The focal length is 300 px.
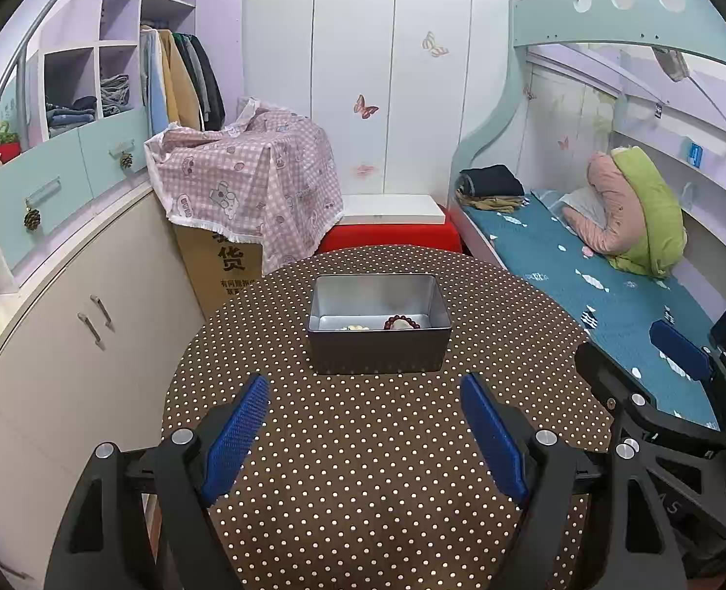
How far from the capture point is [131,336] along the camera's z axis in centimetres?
72.8

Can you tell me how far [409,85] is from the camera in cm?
129.6

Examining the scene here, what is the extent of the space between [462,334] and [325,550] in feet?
0.99

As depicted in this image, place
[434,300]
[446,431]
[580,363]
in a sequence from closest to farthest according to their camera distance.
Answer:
[580,363]
[446,431]
[434,300]

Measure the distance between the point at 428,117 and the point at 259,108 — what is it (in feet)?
2.90

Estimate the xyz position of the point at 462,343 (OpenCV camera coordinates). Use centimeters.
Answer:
(12.7, 6.2, 36.8)

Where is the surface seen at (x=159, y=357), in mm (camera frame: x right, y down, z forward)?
(-717, 217, 876)

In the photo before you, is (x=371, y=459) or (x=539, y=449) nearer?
(x=539, y=449)

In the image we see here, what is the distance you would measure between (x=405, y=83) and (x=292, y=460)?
5.441 feet

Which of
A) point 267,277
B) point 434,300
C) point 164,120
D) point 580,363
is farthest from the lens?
point 164,120

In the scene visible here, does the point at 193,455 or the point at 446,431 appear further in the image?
the point at 446,431

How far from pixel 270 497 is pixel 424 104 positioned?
1.71 metres

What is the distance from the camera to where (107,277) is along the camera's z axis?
625 millimetres

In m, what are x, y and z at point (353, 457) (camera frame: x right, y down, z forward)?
(-0.010, 0.153, 0.255)

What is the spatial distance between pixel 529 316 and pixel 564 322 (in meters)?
0.06

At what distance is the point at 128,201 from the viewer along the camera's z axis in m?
0.72

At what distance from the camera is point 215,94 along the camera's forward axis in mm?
1101

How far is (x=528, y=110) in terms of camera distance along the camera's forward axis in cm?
132.7

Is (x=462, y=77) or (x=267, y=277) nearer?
(x=267, y=277)

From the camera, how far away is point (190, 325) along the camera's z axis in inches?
43.99

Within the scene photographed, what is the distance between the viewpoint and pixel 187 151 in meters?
0.82

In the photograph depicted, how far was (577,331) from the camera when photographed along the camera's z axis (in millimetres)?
373

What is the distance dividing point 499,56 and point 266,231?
1.55m
